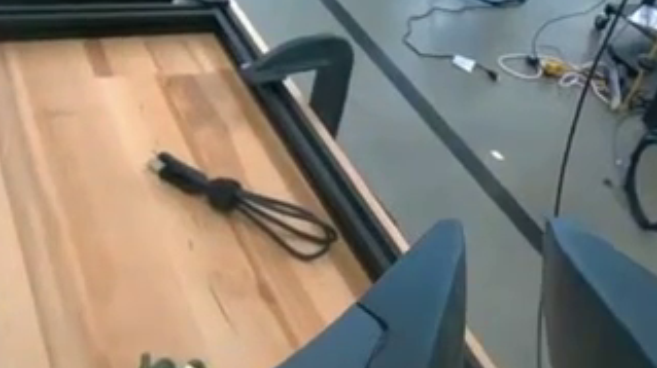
Looking through the camera, the spot at (557, 132) is about 219 centimeters away.
Of the pair the spot at (338, 266) and the spot at (598, 155), the one farther out is the spot at (598, 155).
From the camera's viewpoint, the farther of the spot at (618, 132) and the spot at (353, 155) is the spot at (618, 132).
